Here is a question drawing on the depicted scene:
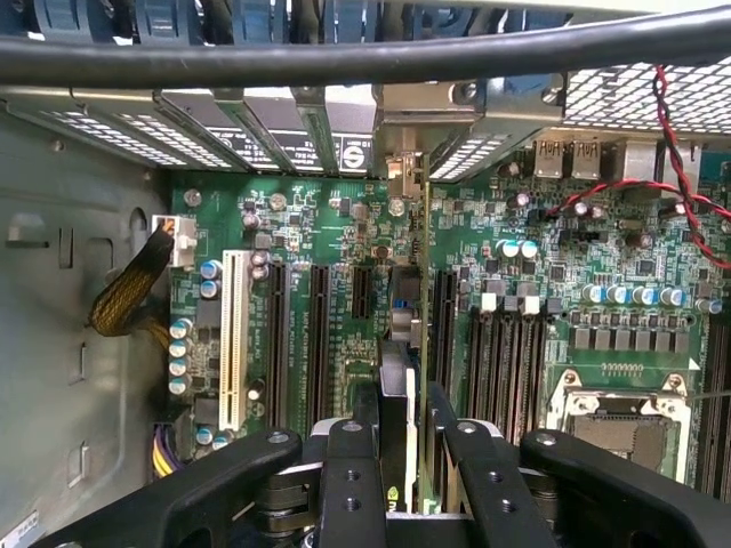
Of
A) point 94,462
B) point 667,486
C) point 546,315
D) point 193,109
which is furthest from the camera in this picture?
point 546,315

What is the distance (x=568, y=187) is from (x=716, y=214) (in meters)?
0.079

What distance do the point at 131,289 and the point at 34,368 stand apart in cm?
3.8

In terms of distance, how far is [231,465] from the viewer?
92 millimetres

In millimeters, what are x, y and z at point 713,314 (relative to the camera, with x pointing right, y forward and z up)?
(179, 229, -18)

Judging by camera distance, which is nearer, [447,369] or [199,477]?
[199,477]

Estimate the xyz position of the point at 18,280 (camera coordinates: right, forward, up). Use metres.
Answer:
(-0.104, 0.134, 0.000)

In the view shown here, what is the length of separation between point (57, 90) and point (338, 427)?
0.354 ft

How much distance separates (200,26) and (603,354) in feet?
0.742

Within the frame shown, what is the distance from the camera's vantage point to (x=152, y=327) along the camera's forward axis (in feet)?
0.701

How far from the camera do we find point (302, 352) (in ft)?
0.738

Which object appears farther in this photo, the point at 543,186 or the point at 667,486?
the point at 543,186

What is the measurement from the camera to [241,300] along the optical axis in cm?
21.4

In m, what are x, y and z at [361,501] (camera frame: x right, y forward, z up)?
(-0.001, 0.079, -0.039)

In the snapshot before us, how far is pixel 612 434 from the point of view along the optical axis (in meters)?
0.230

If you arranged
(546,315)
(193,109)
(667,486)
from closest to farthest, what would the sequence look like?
1. (667,486)
2. (193,109)
3. (546,315)

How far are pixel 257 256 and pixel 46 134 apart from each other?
0.096 m

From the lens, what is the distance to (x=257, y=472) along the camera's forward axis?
93 mm

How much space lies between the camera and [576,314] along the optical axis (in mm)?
228

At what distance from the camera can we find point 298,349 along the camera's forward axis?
8.86 inches

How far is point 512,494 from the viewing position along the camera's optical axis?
8.0 centimetres

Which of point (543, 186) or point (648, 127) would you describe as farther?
point (543, 186)

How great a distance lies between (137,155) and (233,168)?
4.2 centimetres
